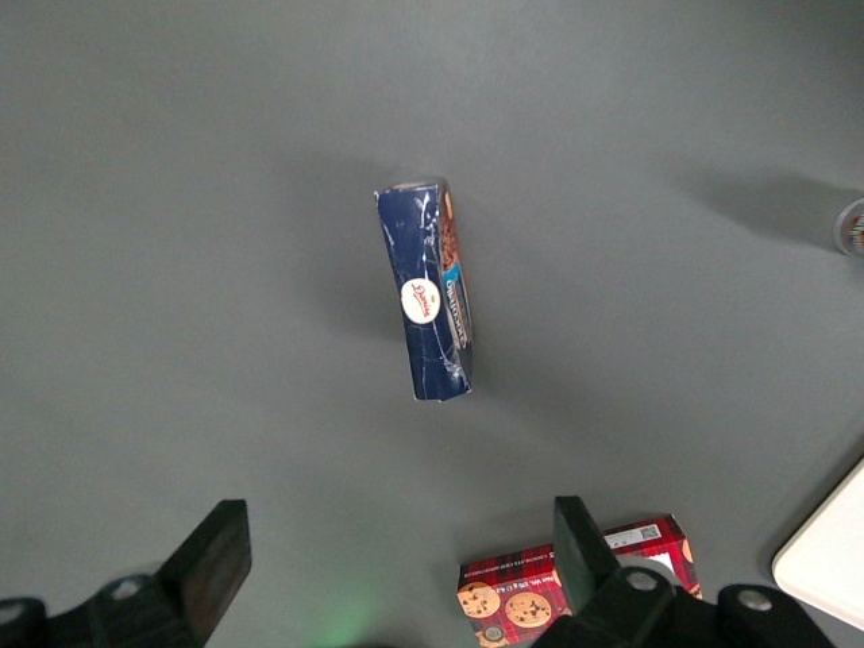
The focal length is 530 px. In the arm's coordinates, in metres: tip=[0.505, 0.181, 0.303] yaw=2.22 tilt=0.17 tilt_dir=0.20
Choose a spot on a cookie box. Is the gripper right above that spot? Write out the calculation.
Cookie box: at (429, 289)
Spot straight below the gripper: (437, 320)
Gap right in the image ≈ -0.004 m
Gap up in the image ≈ 0.021 m
Image right, in the arm's axes = (cos(yaw), sin(yaw)) = (cos(2.22), sin(2.22)) = (-0.605, 0.797)
Image up, in the arm's axes = (-sin(yaw), cos(yaw)) = (-0.797, -0.605)
Move = gap right · image right + gap up · image up = -0.004 · (-0.605, 0.797) + 0.021 · (-0.797, -0.605) = (-0.014, -0.016) m
New position = tip + move = (0.505, 0.181) + (-0.014, -0.016) = (0.491, 0.165) m
Distance to move = √((-0.014)² + (-0.016)²) = 0.021 m
Lined up (within 0.02 m)? 0.021 ≥ 0.02, so no
